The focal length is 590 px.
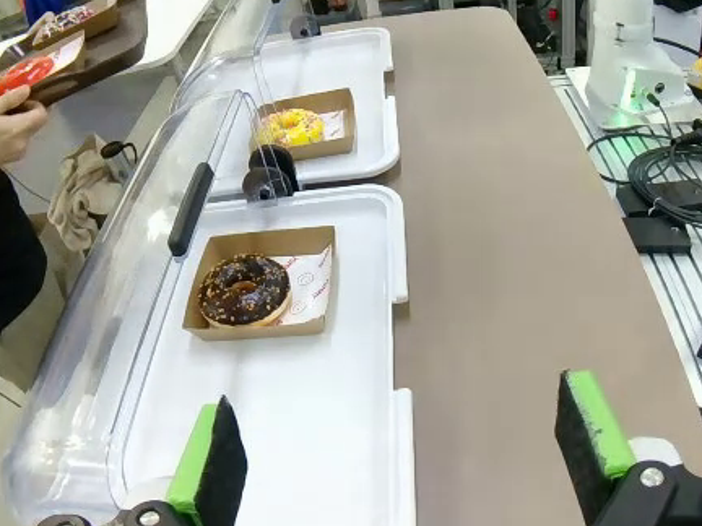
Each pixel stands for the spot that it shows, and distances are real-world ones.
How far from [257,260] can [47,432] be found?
319 millimetres

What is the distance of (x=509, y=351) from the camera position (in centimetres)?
51.3

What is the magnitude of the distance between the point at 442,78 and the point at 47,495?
31.27 inches

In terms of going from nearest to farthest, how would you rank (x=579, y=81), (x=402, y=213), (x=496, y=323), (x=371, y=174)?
(x=496, y=323), (x=402, y=213), (x=371, y=174), (x=579, y=81)

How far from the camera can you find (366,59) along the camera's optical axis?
948mm

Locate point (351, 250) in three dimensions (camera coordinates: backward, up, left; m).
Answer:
(-0.621, 0.013, -0.001)

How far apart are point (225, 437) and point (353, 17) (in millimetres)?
2713

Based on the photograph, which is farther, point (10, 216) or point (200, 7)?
point (200, 7)

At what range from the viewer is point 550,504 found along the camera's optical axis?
16.00 inches

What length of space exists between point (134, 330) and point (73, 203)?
1489 mm

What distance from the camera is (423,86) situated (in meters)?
0.871

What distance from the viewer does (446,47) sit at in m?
0.960

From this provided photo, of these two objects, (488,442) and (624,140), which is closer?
(488,442)

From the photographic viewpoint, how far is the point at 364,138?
0.771m

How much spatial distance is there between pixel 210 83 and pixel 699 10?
227.3 centimetres

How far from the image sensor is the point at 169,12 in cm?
146.8

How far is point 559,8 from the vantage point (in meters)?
2.479

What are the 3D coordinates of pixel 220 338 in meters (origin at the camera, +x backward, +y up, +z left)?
(-0.554, -0.073, 0.125)

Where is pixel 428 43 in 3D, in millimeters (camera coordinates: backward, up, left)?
(-984, 387, -137)

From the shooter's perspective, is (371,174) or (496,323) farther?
(371,174)

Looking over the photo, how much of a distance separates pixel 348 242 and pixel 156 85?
2.669 metres

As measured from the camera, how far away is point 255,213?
67.8cm

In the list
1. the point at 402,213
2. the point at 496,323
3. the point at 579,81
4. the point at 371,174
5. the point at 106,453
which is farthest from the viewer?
the point at 579,81
